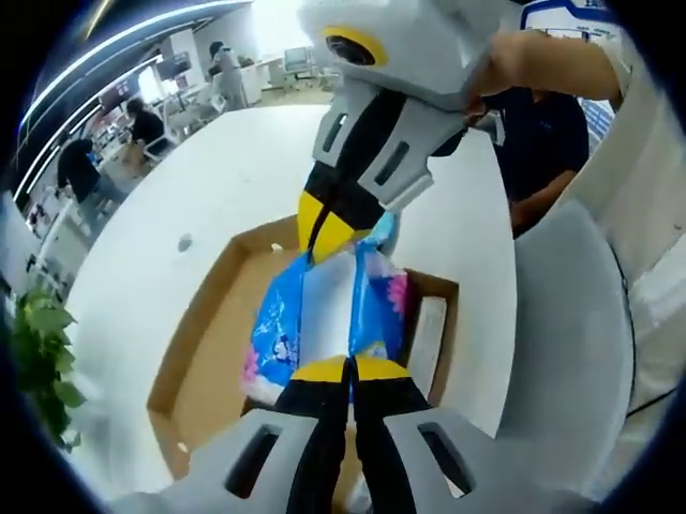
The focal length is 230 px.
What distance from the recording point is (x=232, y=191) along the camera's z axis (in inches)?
17.57

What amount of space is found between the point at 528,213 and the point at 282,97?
4.002 meters

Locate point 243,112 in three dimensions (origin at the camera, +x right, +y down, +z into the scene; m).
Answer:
(-0.482, -0.637, 0.785)

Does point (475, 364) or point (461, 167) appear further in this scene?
point (461, 167)

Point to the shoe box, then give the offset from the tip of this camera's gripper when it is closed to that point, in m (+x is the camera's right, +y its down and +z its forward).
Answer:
(209, 353), offset (-0.174, 0.073, 0.098)

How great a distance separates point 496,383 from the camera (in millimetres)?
216

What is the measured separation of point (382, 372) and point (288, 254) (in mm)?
205

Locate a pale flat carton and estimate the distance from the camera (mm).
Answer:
[426, 343], 200 mm

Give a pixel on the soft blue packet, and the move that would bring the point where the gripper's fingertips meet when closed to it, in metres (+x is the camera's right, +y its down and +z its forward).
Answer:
[281,321], offset (-0.041, -0.009, 0.009)

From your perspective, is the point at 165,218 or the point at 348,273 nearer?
the point at 348,273

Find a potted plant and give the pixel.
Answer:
(38, 359)

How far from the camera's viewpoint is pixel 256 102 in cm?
313.1

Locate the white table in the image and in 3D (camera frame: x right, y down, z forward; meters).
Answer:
[194,181], at (-0.436, -0.204, 0.495)

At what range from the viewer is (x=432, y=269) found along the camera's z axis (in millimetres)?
319

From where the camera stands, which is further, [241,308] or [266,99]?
[266,99]

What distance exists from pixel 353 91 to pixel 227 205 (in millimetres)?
410

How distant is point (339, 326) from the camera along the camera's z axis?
14.0 centimetres

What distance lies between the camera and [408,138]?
0.329ft

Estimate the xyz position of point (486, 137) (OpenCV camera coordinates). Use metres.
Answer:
(0.444, -0.387, 0.576)

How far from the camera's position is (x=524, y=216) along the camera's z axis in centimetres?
60.2

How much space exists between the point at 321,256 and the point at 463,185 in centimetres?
40.7

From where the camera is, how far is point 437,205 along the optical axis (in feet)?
1.290
